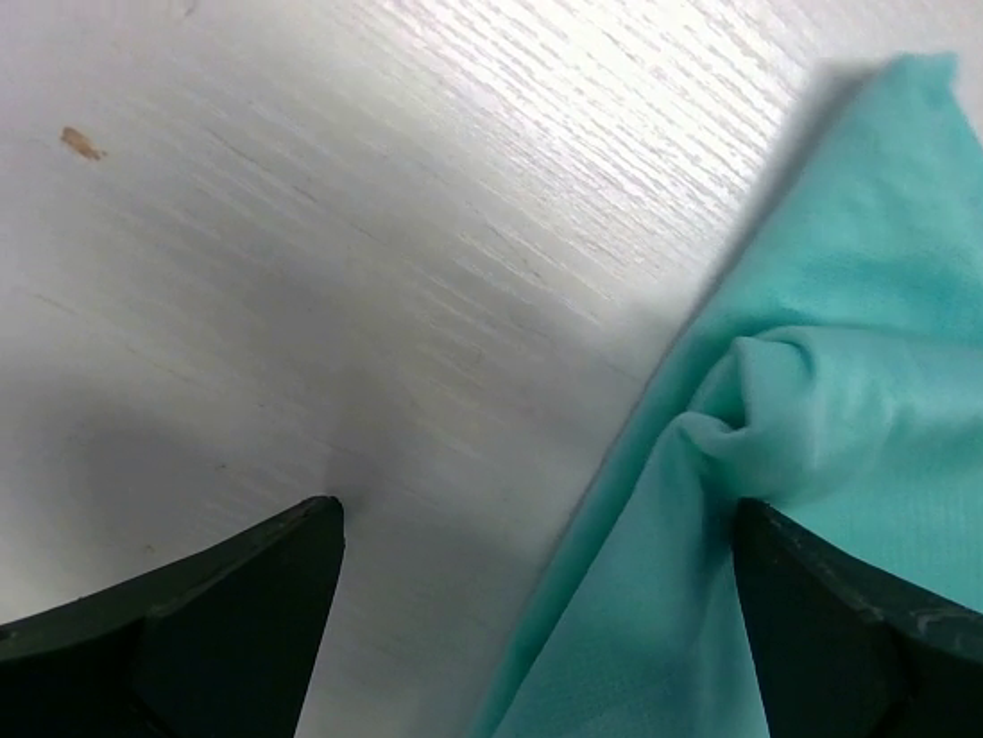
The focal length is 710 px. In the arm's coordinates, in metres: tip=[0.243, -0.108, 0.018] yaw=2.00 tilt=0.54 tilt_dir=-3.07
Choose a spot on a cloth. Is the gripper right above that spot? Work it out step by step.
Cloth: pixel (872, 380)
Spot straight below the gripper: (527, 496)
Gap right in the image ≈ 0.065 m
Gap up in the image ≈ 0.030 m
Image right, in the arm's axes = (cos(yaw), sin(yaw)) = (cos(2.00), sin(2.00)) = (-0.416, 0.909)
Image up, in the arm's axes = (-sin(yaw), cos(yaw)) = (-0.909, -0.416)
Move = gap right × image right + gap up × image up = 0.065 × (-0.416, 0.909) + 0.030 × (-0.909, -0.416) = (-0.054, 0.047) m
Target = tip + move = (0.243, -0.108) + (-0.054, 0.047) = (0.189, -0.061) m
Length of the move = √((-0.054)² + 0.047²) = 0.072 m
Lined up (within 0.02 m)? 0.072 ≥ 0.02, so no
